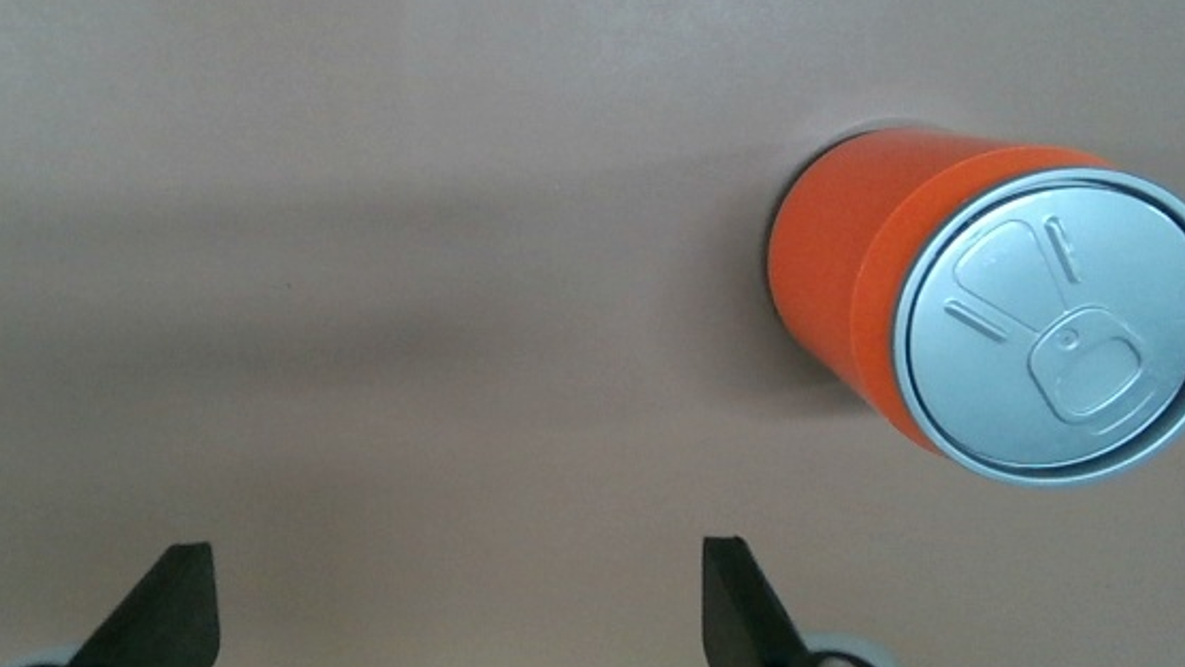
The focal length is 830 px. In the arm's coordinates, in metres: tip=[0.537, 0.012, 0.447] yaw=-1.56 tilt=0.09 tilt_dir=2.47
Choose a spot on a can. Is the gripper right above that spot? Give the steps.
Can: at (994, 288)
Where the gripper would land: (526, 219)
Offset right in the picture ≈ 0.237 m
Offset up in the picture ≈ -0.007 m
Picture right, in the arm's axes = (cos(yaw), sin(yaw)) = (cos(-1.56), sin(-1.56)) = (0.011, -1.000)
Picture up, in the arm's axes = (-sin(yaw), cos(yaw)) = (1.000, 0.011)
Move = offset right × picture right + offset up × picture up = 0.237 × (0.011, -1.000) + (-0.007) × (1.000, 0.011) = (-0.004, -0.237) m
Target = tip + move = (0.537, 0.012) + (-0.004, -0.237) = (0.533, -0.225) m
Length of the move = √((-0.004)² + (-0.237)²) = 0.237 m
Lined up (within 0.02 m)? 0.237 ≥ 0.02, so no
